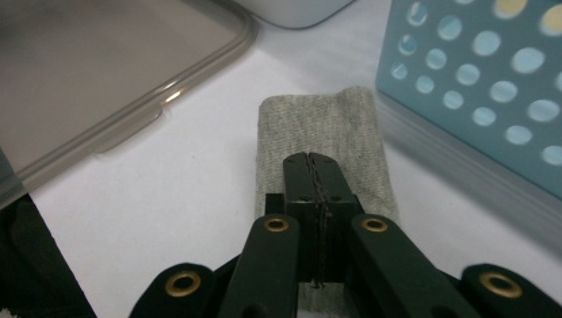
How far into the scene is the surface at (156,249), counting from the camera? No need to be exact. Write numbers in words. thirteen centimetres
Camera distance of the surface at (44,122)? No need to be exact. Write numbers in words. seventeen centimetres
Judge whether the surface at (100,233) lies more than 20 centimetres away from the camera. Reply YES or NO. NO
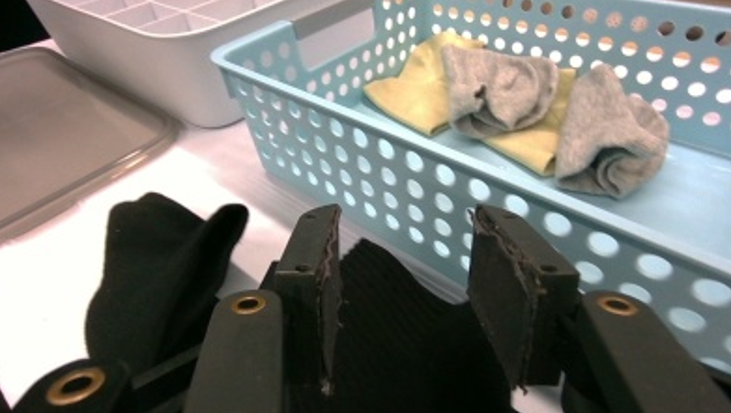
How far into the scene is the grey socks at (602,126), counting from the camera? No need to be exact. Write numbers in words. twenty-three centimetres
Camera distance of the surface at (120,43)? No need to be exact. Write numbers in words. thirty-two centimetres
Judge whether the surface at (141,294) lies more than 30 centimetres away from the camera. Reply YES or NO. NO
